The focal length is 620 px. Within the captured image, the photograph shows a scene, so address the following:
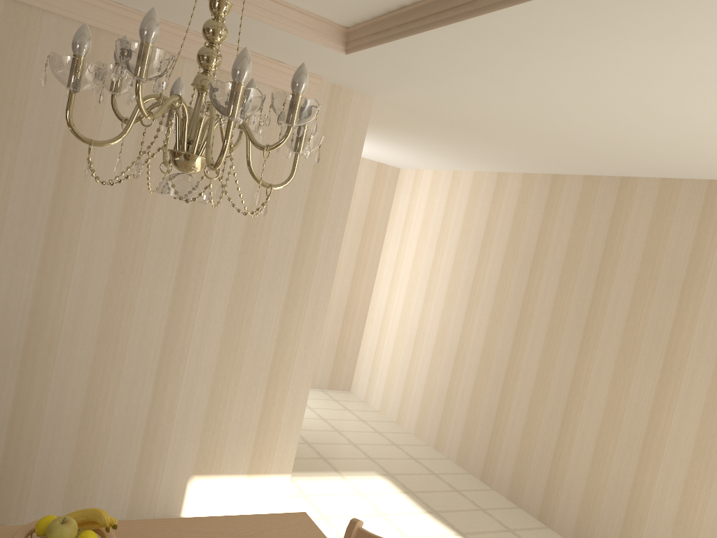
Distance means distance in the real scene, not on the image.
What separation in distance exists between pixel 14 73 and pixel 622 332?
3750 millimetres

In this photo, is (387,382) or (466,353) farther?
(387,382)

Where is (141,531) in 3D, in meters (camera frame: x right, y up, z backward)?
(-0.61, -0.73, -1.74)

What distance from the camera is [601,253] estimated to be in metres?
4.33

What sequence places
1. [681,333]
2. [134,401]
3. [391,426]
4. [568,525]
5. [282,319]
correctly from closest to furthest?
[134,401] < [282,319] < [681,333] < [568,525] < [391,426]

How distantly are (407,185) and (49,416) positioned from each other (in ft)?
14.3

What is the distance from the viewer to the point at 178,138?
4.11ft

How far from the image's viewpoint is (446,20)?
2177mm

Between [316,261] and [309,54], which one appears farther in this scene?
[316,261]

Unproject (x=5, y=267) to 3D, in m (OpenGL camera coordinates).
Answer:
(-1.59, 0.01, -2.80)

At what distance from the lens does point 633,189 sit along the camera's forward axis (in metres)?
4.20

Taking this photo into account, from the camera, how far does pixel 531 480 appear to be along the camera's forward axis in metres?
4.54

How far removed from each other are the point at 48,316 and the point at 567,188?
361 cm

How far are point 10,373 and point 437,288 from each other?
3.78m

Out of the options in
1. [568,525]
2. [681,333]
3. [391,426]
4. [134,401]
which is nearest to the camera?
[134,401]

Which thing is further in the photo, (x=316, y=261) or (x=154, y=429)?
(x=316, y=261)

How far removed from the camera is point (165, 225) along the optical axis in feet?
10.2

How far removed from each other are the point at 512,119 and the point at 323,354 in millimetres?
3863

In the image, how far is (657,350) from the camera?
3.87 metres

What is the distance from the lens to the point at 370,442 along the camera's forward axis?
5.31 meters

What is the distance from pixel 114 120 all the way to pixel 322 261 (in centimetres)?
132

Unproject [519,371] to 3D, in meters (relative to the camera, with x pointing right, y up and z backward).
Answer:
(1.25, -0.79, -4.80)

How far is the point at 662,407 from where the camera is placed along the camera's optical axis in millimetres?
3784
